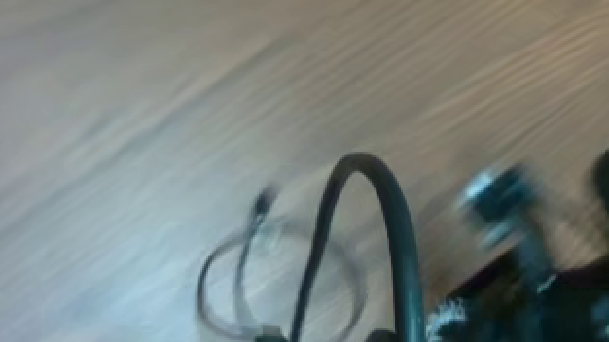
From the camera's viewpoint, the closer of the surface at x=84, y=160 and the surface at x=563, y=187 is the surface at x=84, y=160.
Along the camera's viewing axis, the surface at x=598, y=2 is 67 cm out.
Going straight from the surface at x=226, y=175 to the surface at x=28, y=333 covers 17 cm.
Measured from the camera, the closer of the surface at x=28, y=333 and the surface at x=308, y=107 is the surface at x=28, y=333.
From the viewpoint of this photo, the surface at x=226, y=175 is 51 cm away.
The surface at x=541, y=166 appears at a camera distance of 58 cm.
